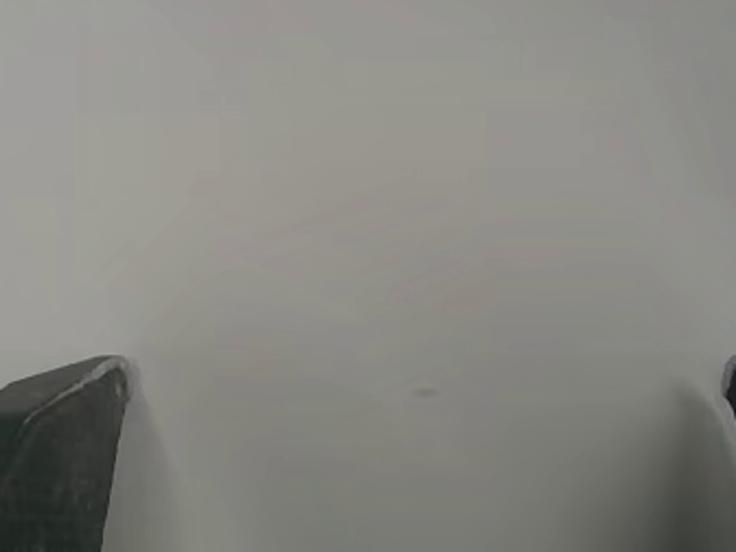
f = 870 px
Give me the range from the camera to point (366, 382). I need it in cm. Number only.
10.7
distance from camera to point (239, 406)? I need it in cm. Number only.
10.5
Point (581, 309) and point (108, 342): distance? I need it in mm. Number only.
60
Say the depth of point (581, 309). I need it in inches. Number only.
4.5
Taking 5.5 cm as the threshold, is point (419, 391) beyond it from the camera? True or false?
true
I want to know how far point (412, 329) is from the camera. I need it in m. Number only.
0.111
